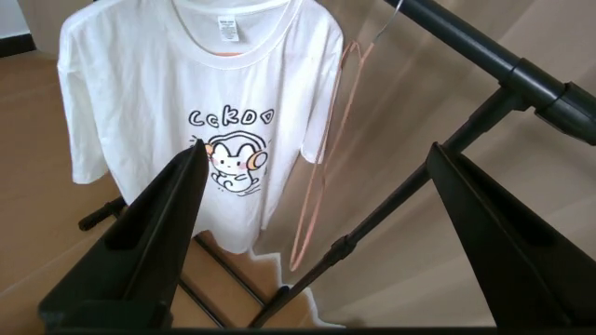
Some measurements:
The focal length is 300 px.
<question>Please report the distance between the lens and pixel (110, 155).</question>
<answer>It's about 55.7 centimeters away.</answer>
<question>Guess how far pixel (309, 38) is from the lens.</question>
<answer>It's roughly 57.1 centimeters from the lens.</answer>
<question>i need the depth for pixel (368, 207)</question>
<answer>It's roughly 80.4 centimeters from the lens.</answer>
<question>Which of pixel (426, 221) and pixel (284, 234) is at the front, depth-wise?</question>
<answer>Closer: pixel (426, 221)</answer>
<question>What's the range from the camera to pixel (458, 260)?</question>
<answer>69.4 centimeters, roughly.</answer>
